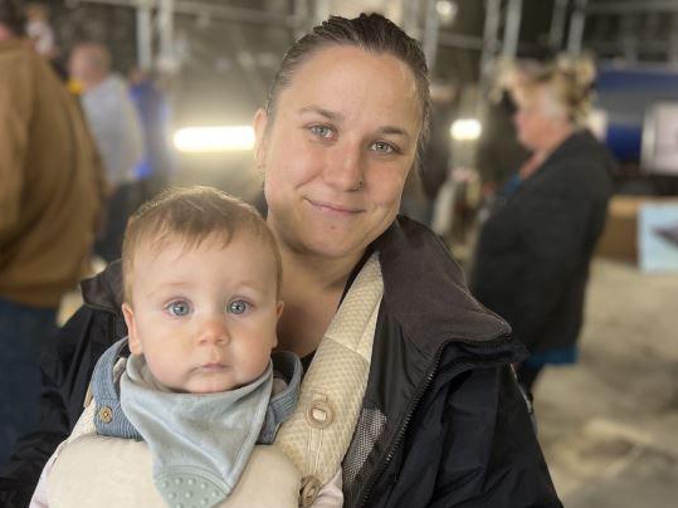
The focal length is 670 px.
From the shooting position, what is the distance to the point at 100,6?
17.3 feet

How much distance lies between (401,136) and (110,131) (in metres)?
3.67

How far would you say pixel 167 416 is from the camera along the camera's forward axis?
94 centimetres

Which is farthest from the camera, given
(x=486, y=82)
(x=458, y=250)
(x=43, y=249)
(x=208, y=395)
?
(x=486, y=82)

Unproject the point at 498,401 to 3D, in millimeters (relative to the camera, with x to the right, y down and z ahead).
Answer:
(253, 235, 1075)

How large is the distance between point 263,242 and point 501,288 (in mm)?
1737

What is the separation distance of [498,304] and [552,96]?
3.08ft

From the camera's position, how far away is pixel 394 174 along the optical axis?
1.19m

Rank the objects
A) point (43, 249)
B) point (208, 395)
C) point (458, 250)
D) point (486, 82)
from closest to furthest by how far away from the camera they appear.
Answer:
point (208, 395) < point (43, 249) < point (458, 250) < point (486, 82)

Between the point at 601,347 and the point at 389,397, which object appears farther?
the point at 601,347

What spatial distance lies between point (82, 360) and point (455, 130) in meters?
7.74

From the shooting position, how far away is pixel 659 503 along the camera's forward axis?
3.11 m

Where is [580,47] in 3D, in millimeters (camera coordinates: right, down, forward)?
(3799, -3260, 10706)

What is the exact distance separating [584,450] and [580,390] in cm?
77

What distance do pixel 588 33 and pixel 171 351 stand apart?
36.3 ft

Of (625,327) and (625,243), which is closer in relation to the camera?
(625,327)

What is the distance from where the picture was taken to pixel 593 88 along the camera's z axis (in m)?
3.06

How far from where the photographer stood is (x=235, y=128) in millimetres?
6030

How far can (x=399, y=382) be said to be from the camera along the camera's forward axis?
105 cm

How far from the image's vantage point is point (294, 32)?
670 centimetres

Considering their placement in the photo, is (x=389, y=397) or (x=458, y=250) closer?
(x=389, y=397)

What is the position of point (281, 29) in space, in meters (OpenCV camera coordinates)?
(-0.57, -2.21, 6.57)

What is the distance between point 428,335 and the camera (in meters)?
1.07
